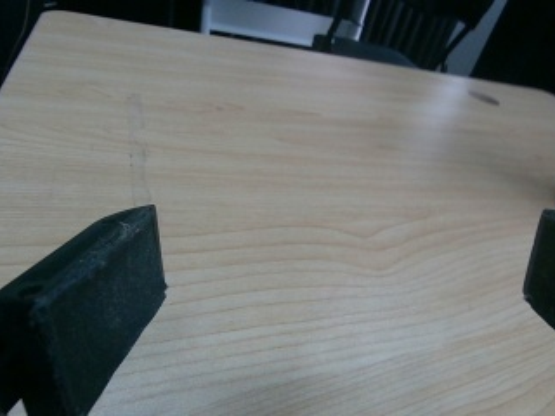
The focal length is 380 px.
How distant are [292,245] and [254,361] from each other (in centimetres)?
7.1

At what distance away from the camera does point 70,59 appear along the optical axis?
33.1 cm

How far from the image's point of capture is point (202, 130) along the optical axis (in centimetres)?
28.0

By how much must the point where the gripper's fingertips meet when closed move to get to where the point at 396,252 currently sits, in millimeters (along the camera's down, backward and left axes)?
(18, -102, -50)

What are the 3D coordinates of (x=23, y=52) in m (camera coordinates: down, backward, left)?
(-0.127, -0.325, 0.207)

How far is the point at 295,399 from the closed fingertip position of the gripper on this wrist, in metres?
0.07

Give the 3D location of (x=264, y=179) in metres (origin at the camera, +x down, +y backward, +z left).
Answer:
(-0.019, -0.248, 0.008)

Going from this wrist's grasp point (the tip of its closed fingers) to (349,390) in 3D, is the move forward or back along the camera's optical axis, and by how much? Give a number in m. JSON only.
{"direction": "forward", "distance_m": 0.031}

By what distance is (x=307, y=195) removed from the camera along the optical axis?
0.799ft

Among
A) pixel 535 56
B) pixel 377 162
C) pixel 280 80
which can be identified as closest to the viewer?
pixel 377 162

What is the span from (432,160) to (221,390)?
0.874 ft

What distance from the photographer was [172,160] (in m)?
0.24

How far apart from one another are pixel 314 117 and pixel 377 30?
1.98 m

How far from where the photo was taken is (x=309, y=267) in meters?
0.19

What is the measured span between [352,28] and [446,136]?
1.77 metres

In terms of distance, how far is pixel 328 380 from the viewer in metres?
0.15

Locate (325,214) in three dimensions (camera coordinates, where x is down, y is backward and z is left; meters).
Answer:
(0.004, -0.230, -0.030)

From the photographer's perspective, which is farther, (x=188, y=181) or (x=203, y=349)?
(x=188, y=181)

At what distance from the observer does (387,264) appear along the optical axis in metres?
0.20

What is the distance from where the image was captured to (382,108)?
1.307 feet

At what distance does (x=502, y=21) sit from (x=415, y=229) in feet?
4.89

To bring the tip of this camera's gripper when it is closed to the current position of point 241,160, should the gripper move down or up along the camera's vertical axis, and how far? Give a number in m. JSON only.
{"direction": "up", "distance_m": 0.040}

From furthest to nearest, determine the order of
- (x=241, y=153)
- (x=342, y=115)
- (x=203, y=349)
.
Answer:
1. (x=342, y=115)
2. (x=241, y=153)
3. (x=203, y=349)

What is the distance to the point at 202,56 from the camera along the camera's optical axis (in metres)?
0.41

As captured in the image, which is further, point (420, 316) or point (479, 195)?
point (479, 195)

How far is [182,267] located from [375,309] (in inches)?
3.66
